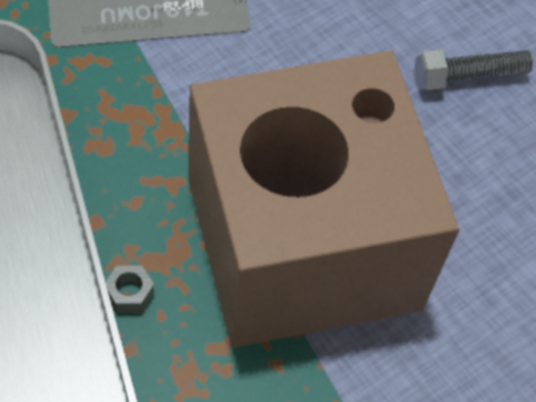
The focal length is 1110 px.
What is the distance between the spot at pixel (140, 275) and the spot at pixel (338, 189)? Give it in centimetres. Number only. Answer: 8.6
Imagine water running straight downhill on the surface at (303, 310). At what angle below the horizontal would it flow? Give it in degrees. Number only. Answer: 90
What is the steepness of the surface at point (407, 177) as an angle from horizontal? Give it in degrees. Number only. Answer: 0
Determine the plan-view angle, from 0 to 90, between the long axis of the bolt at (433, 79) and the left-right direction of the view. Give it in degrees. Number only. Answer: 9
